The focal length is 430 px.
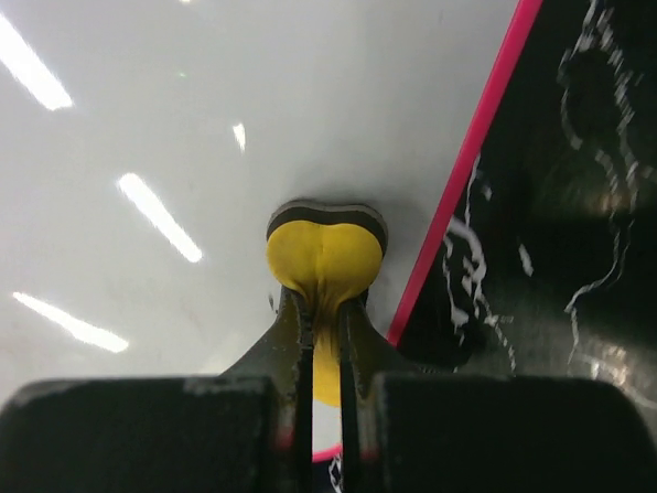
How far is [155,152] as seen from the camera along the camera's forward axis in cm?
12.6

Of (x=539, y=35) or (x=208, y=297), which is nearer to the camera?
(x=539, y=35)

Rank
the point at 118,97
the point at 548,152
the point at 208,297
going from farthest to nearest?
1. the point at 208,297
2. the point at 548,152
3. the point at 118,97

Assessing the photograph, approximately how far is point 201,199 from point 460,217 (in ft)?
0.32

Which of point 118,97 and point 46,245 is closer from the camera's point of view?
point 118,97

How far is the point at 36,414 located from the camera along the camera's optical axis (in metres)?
0.03

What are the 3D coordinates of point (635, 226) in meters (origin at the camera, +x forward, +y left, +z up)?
(0.123, -0.090, 0.006)

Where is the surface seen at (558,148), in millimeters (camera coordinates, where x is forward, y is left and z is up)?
(136, -73, 31)

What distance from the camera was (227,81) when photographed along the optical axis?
116mm

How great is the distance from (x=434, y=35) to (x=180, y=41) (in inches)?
2.58

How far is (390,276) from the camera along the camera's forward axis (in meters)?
0.17

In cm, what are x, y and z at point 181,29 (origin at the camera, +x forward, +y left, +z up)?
(10.8, 3.7, 5.4)

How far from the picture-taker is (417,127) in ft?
0.41

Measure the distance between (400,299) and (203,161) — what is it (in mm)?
93

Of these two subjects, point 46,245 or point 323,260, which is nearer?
point 323,260

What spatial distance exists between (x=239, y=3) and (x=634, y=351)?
0.490 feet

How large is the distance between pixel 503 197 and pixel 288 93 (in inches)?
3.35

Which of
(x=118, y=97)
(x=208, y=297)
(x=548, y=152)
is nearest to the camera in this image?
(x=118, y=97)

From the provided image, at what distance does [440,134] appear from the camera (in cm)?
12.6

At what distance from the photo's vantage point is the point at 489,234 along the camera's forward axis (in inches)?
6.28

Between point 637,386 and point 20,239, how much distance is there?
0.669 ft

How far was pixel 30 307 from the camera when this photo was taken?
16.3 cm

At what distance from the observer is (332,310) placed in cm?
12.8
